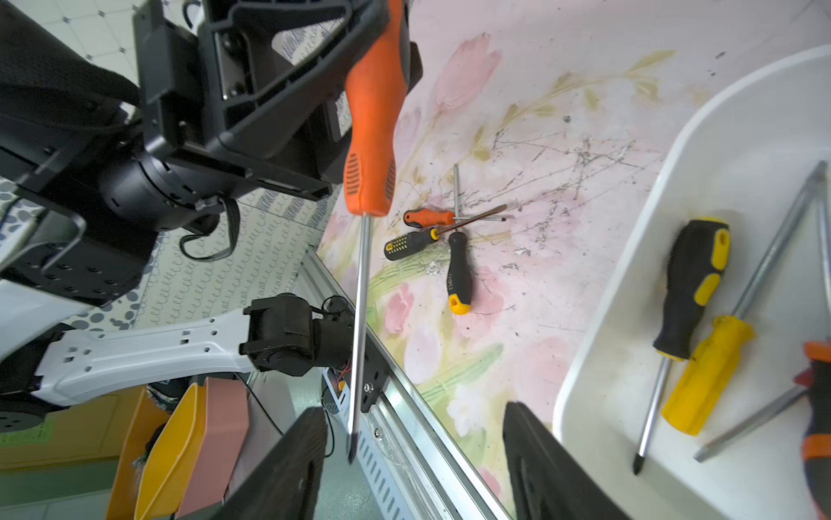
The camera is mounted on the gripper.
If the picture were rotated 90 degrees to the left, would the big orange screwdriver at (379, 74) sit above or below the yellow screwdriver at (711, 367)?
below

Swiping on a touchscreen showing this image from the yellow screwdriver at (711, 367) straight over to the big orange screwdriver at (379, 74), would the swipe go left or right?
left

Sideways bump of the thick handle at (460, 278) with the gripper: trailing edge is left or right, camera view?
left

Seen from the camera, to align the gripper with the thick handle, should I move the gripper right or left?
right

